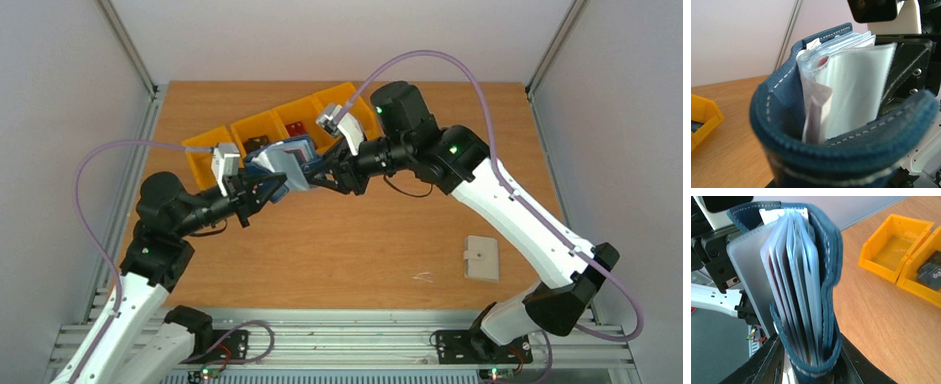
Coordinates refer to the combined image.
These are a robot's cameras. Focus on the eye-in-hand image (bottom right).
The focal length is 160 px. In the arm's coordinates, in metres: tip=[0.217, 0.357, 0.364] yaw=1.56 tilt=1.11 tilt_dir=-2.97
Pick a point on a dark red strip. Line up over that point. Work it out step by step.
Dark red strip: at (775, 282)
Where the gripper would land: (807, 340)
Error right in the picture: about 0.000 m
Error up in the picture: about 0.013 m
Picture right, in the arm's axes = (cos(yaw), sin(yaw)) = (cos(1.56), sin(1.56)) = (0.011, 1.000)
Picture up, in the arm's axes = (-sin(yaw), cos(yaw)) = (-1.000, 0.011)
Move = error right * picture right + error up * picture up = 0.000 * (0.011, 1.000) + 0.013 * (-1.000, 0.011) = (-0.013, 0.000) m
Target = tip + move = (0.217, 0.357) + (-0.013, 0.000) = (0.204, 0.357) m
Length of the move = sqrt((-0.013)^2 + 0.000^2) = 0.013 m
Lined up to begin with (within 0.02 m)? 0.013 < 0.02, so yes
